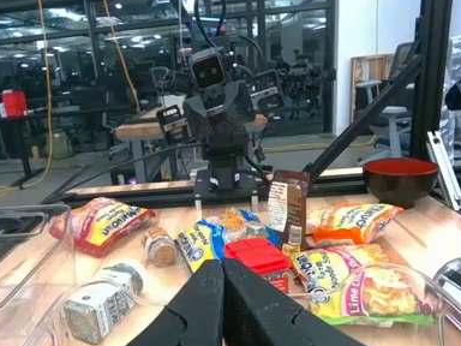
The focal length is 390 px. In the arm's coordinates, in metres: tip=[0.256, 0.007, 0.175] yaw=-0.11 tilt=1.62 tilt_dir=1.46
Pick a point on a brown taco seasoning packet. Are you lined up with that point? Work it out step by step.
Brown taco seasoning packet: pixel (287, 200)
Where the gripper would land, going straight down: below the picture
Gap right in the picture ≈ 0.111 m
Gap up in the picture ≈ 0.419 m
Picture right, in the arm's axes = (cos(yaw), sin(yaw)) = (cos(-0.11), sin(-0.11)) = (0.994, -0.110)
Picture up, in the arm's axes = (-sin(yaw), cos(yaw)) = (0.110, 0.994)
Move = gap right × picture right + gap up × picture up = 0.111 × (0.994, -0.110) + 0.419 × (0.110, 0.994) = (0.156, 0.404) m
New position = tip + move = (0.256, 0.007) + (0.156, 0.404) = (0.412, 0.411) m
Length of the move = √(0.156² + 0.404²) = 0.433 m
Lined up (within 0.02 m)? 0.433 ≥ 0.02, so no
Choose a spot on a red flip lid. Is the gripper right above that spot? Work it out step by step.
Red flip lid: pixel (252, 251)
Where the gripper would land, going straight down: below the picture
Gap right in the picture ≈ 0.040 m
Gap up in the picture ≈ 0.265 m
Picture right, in the arm's axes = (cos(yaw), sin(yaw)) = (cos(-0.11), sin(-0.11)) = (0.994, -0.110)
Picture up, in the arm's axes = (-sin(yaw), cos(yaw)) = (0.110, 0.994)
Move = gap right × picture right + gap up × picture up = 0.040 × (0.994, -0.110) + 0.265 × (0.110, 0.994) = (0.069, 0.259) m
New position = tip + move = (0.256, 0.007) + (0.069, 0.259) = (0.325, 0.266) m
Length of the move = √(0.069² + 0.259²) = 0.268 m
Lined up (within 0.02 m)? 0.268 ≥ 0.02, so no
